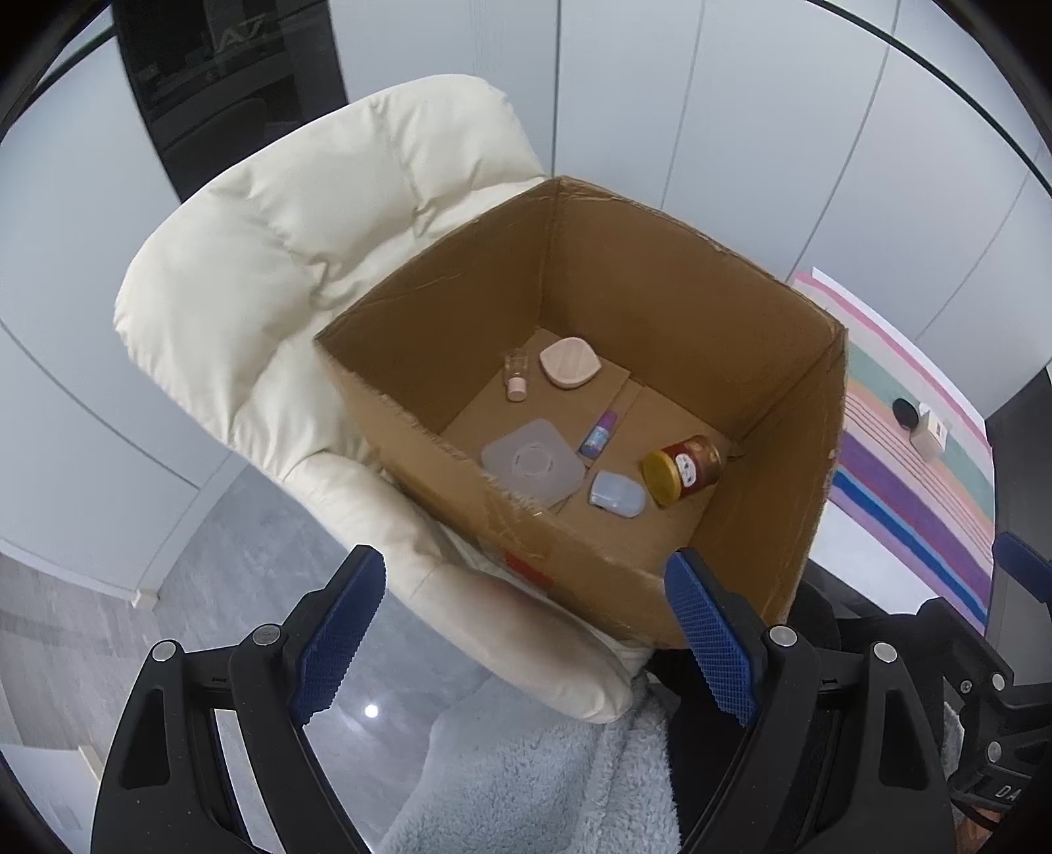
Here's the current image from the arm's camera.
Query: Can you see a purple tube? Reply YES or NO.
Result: YES
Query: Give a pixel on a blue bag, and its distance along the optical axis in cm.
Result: No blue bag in view, so I can't say.
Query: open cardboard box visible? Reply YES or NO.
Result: YES
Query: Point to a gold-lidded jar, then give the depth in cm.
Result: (680, 468), 35.6 cm
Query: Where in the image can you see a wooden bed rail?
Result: The camera can't see the wooden bed rail from here.
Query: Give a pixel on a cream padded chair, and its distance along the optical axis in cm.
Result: (275, 276), 29.0 cm
